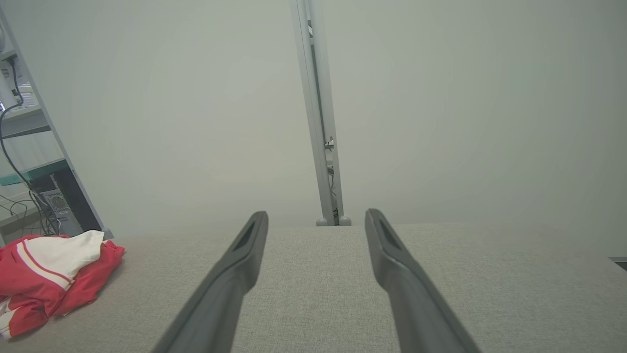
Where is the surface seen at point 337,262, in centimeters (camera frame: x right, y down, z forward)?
(3.5, 9.9, 35.8)

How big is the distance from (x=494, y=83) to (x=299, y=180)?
0.537 meters

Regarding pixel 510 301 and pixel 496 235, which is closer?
pixel 510 301

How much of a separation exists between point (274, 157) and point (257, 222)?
631 mm

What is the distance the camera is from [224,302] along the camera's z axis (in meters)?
0.070

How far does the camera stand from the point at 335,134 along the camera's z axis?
0.668 meters

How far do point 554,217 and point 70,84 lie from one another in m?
1.467

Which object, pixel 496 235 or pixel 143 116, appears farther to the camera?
pixel 143 116

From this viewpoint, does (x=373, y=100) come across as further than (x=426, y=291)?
Yes

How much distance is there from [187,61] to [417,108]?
2.063 ft

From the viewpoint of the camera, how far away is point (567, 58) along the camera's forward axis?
49.1cm

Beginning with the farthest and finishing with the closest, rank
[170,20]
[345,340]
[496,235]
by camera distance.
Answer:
1. [170,20]
2. [496,235]
3. [345,340]

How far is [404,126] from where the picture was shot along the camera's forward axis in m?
0.621

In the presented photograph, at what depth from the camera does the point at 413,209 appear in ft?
2.256

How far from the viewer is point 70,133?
797 mm

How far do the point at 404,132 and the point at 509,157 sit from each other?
0.855 feet

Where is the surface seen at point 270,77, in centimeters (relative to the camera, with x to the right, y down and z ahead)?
(-11.5, -31.5, 64.1)

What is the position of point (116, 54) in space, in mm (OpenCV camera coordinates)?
(-571, -408, 676)

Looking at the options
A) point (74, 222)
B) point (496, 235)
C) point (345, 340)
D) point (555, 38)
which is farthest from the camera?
point (74, 222)

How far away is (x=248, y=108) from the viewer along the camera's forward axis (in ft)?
2.226

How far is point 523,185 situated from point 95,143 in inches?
50.95

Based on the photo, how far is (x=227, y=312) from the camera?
0.070 meters

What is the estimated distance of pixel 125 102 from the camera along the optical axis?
726 mm
